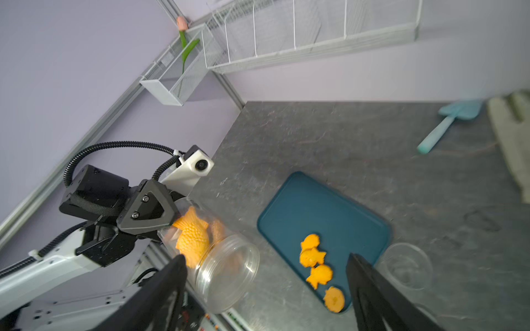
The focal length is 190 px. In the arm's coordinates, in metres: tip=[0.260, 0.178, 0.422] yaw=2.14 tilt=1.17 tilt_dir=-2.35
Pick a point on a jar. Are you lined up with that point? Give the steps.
Jar: at (219, 254)
Where the gripper would land, going straight down: (357, 302)
Gap right in the image ≈ -0.079 m
Gap up in the image ≈ 0.023 m
Image right, in the arm's axes = (cos(yaw), sin(yaw)) = (cos(2.14), sin(2.14)) = (-0.539, 0.842)
Image up, in the arm's axes = (-sin(yaw), cos(yaw)) = (-0.842, -0.539)
Move = gap right · image right + gap up · image up = -0.079 · (-0.539, 0.842) + 0.023 · (-0.842, -0.539) = (0.023, -0.079) m
Goal = tip + move = (0.260, 0.178) + (0.023, -0.079) = (0.283, 0.099) m
Distance to move = √(0.023² + (-0.079)²) = 0.082 m
Lined up (within 0.02 m)? 0.082 ≥ 0.02, so no
